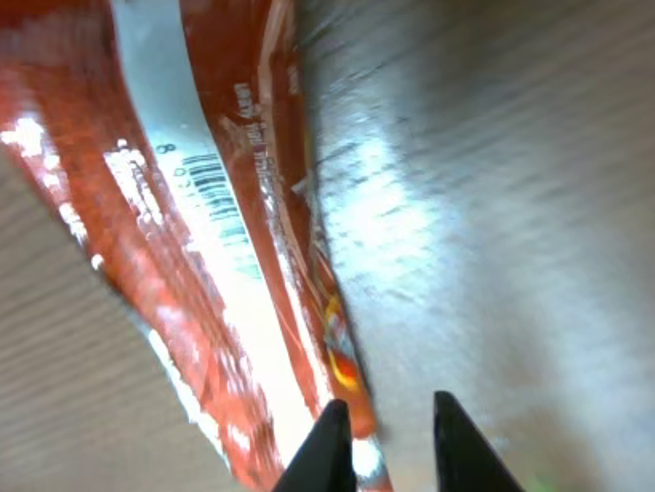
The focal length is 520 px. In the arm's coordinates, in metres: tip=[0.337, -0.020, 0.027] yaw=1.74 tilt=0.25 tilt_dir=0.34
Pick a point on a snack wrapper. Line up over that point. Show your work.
Snack wrapper: at (136, 66)
Where the gripper would land: (369, 290)
Offset right in the image ~ -0.038 m
Offset up in the image ~ 0.057 m
Image right, in the arm's axes = (cos(yaw), sin(yaw)) = (cos(1.74), sin(1.74)) = (-0.168, 0.986)
Image up, in the arm's axes = (-sin(yaw), cos(yaw)) = (-0.986, -0.168)
Move = offset right * image right + offset up * image up = -0.038 * (-0.168, 0.986) + 0.057 * (-0.986, -0.168) = (-0.050, -0.047) m
New position = tip + move = (0.337, -0.020) + (-0.050, -0.047) = (0.287, -0.067) m
Length of the move = sqrt((-0.050)**2 + (-0.047)**2) = 0.069 m
Lined up already (within 0.02 m)? 0.069 >= 0.02, so no
